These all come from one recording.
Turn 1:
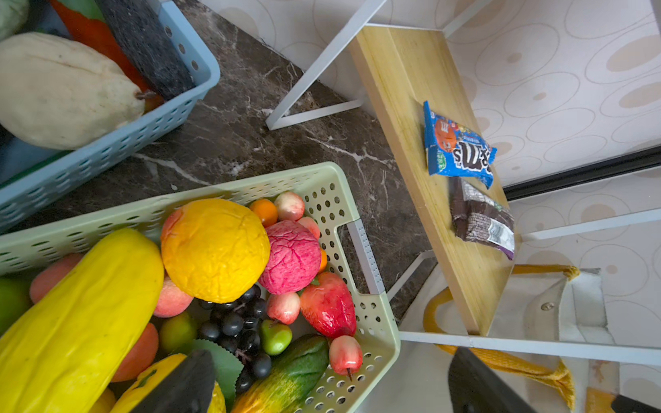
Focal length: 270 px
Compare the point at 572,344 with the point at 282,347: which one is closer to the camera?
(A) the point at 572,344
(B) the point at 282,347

A

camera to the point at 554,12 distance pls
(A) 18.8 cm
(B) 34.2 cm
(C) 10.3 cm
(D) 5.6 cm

B

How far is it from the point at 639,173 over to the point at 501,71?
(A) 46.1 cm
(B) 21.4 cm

A

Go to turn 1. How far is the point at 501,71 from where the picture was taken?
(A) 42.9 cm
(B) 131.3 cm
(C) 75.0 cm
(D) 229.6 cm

A

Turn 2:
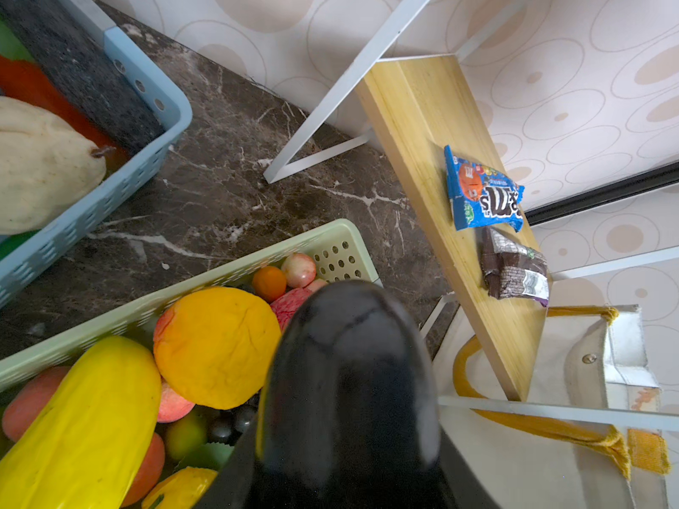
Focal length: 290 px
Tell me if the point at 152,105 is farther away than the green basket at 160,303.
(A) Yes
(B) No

A

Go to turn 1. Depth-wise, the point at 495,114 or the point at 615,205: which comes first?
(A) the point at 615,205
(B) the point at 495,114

B

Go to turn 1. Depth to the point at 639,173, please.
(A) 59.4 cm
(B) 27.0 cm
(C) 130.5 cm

A

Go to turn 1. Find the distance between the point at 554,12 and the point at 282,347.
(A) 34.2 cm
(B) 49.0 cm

B

